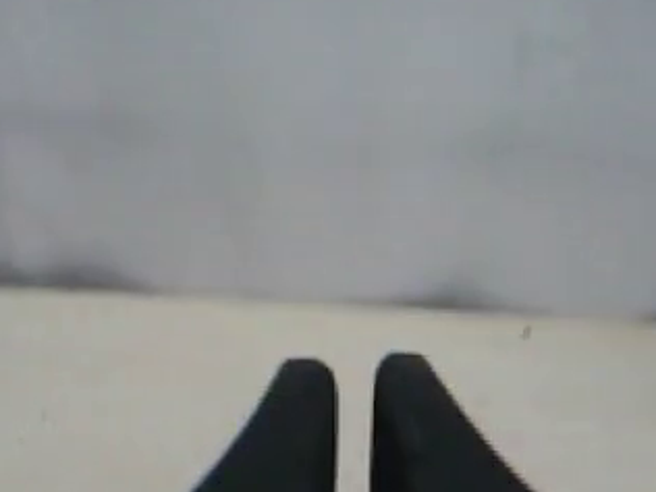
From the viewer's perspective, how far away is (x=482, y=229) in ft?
1.907

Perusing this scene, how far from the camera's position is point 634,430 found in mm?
561

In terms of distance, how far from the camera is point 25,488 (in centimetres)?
50.7

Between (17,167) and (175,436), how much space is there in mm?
171

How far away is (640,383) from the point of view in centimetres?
58.7

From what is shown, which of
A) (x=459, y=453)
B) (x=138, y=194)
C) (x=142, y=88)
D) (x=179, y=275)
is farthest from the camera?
(x=179, y=275)

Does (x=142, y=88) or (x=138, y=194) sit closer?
(x=142, y=88)

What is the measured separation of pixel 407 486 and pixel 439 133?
462 mm

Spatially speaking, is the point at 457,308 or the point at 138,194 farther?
the point at 457,308

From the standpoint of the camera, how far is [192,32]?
501 millimetres

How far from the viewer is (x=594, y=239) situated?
1.921ft

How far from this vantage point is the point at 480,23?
49.4 cm

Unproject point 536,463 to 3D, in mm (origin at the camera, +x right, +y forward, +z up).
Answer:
(108, 539, -113)

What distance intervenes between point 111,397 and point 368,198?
176 millimetres

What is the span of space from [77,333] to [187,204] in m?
0.097

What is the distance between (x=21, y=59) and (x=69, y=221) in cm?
10.8

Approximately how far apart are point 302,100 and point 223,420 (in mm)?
174

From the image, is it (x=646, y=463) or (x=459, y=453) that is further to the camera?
(x=646, y=463)

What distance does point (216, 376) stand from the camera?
56.7 centimetres

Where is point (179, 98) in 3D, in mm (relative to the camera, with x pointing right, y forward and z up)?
(-77, 528, 77)

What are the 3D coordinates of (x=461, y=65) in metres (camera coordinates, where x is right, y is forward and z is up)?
(0.067, 0.511, 0.091)

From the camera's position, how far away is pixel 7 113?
1.760ft

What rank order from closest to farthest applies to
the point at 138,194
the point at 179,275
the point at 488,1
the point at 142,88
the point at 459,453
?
the point at 459,453 < the point at 488,1 < the point at 142,88 < the point at 138,194 < the point at 179,275
